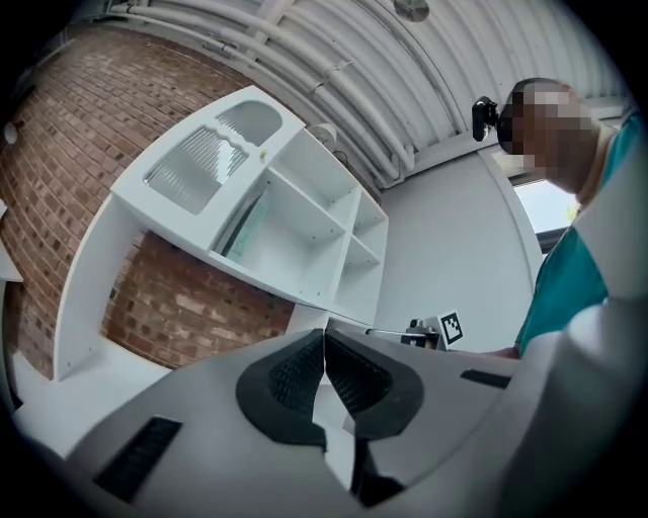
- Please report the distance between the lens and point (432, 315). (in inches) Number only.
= 30.5
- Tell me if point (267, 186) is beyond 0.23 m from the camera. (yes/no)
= Yes.
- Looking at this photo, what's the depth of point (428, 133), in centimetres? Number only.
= 107.8
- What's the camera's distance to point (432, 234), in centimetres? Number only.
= 100.1
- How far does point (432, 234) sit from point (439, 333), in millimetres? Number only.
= 1038
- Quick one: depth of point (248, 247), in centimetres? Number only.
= 59.7
